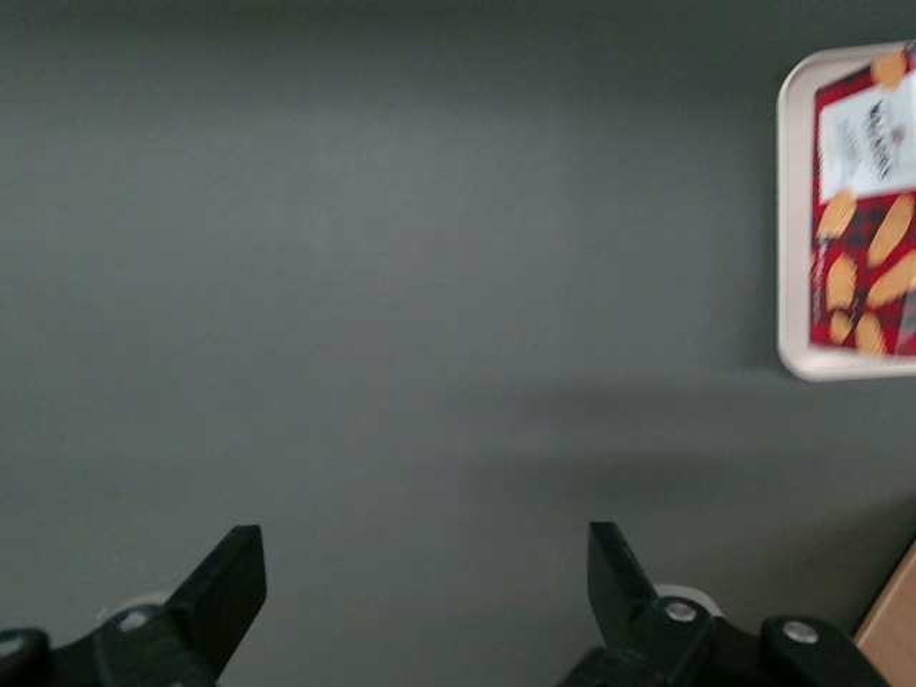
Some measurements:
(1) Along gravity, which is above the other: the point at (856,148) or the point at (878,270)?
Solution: point at (878,270)
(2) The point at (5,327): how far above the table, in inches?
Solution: 0.0
